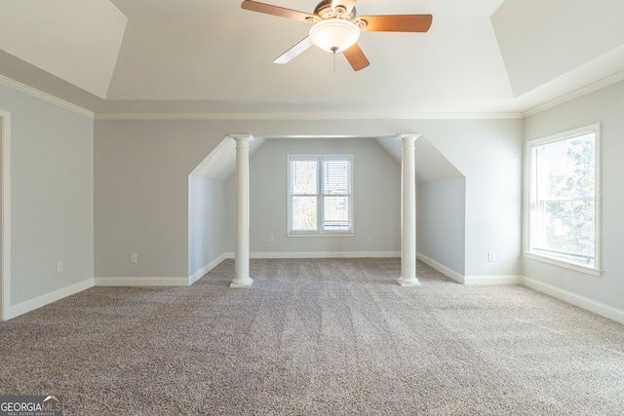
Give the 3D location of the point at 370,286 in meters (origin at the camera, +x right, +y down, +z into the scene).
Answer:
(0.80, 1.07, 3.95)

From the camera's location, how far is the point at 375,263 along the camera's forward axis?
537 centimetres

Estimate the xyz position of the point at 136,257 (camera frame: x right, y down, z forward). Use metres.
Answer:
(-2.39, 0.68, 3.98)

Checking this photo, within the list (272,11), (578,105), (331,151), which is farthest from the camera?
(331,151)

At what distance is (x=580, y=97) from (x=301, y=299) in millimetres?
3772

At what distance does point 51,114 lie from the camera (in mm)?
3260

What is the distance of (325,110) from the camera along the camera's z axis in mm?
3773

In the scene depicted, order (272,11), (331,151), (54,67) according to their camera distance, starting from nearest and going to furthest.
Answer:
1. (272,11)
2. (54,67)
3. (331,151)

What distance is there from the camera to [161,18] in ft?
9.61

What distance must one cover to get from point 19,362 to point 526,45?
5032 millimetres

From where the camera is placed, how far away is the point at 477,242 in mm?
3982

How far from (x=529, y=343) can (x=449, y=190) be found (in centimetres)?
246

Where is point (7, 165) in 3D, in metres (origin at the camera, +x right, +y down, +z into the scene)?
(-2.96, -0.42, 2.83)

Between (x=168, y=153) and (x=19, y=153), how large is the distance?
143 centimetres

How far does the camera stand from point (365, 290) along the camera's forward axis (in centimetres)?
378

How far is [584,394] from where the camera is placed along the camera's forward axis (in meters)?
1.77

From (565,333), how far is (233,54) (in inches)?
163

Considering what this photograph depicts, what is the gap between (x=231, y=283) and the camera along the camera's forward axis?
4.09 meters

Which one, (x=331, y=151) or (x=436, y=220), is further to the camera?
(x=331, y=151)

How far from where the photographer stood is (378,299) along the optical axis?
3439 mm

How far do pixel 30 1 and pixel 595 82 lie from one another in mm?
5001

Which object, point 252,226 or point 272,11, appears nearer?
point 272,11

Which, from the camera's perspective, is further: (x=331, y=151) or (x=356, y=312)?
(x=331, y=151)
